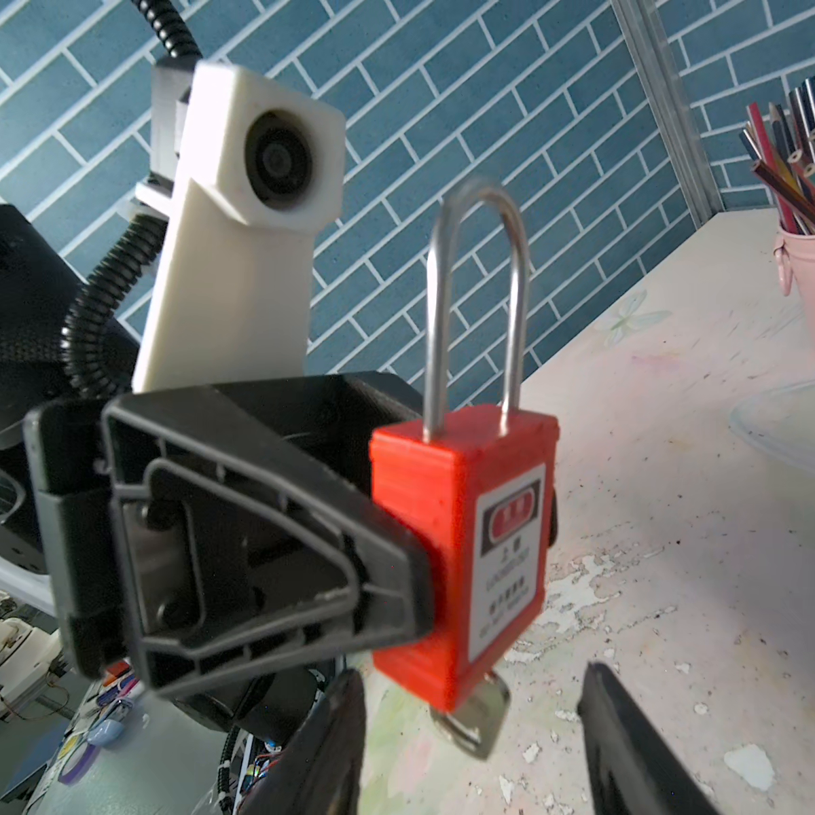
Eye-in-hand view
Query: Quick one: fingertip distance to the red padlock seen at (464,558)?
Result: about 0.035 meters
